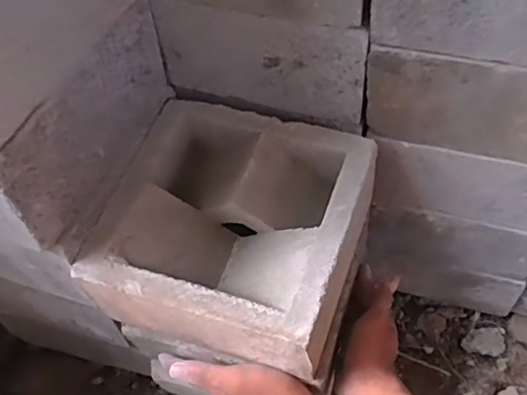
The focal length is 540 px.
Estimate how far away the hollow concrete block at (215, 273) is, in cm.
49.3
